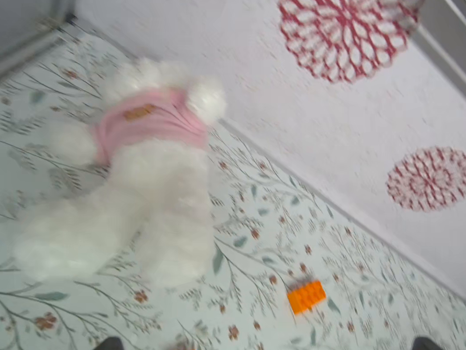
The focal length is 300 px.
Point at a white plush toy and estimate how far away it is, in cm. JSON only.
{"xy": [147, 137], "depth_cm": 35.1}
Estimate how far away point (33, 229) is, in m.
0.250
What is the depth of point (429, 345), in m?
0.085
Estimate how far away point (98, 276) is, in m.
0.335
